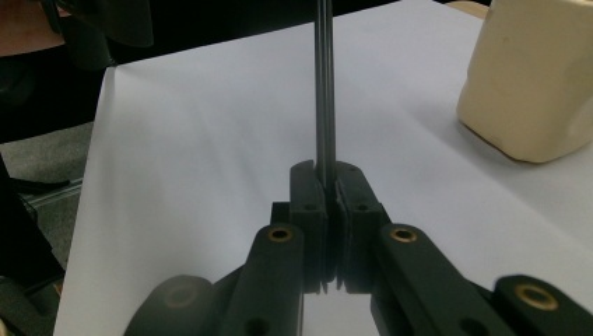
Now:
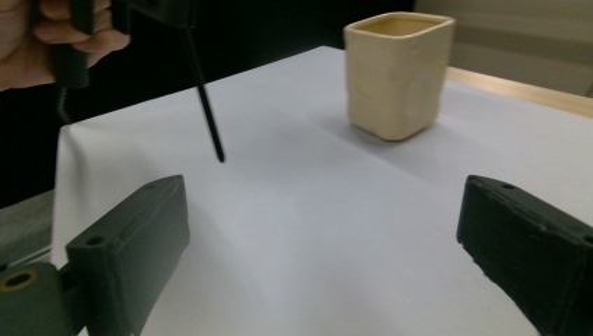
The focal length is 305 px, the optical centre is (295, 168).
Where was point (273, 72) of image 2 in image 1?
[352, 25]
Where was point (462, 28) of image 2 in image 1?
out of view
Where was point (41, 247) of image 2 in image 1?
hidden
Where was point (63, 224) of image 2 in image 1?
[88, 205]
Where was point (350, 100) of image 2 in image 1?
[470, 90]
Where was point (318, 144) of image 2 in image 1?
[410, 146]
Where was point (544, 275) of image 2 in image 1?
on the gripper
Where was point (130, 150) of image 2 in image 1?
[173, 113]
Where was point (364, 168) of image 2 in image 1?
[479, 201]
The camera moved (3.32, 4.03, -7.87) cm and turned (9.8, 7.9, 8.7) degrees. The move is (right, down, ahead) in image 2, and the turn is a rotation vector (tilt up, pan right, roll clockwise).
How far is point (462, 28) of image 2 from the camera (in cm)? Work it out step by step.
Same point in image 1: out of view, so can't triangulate
Estimated depth ≈ 136.6 cm
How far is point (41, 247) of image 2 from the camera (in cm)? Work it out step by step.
Same point in image 1: hidden, so can't triangulate
Estimated depth ≈ 131.3 cm
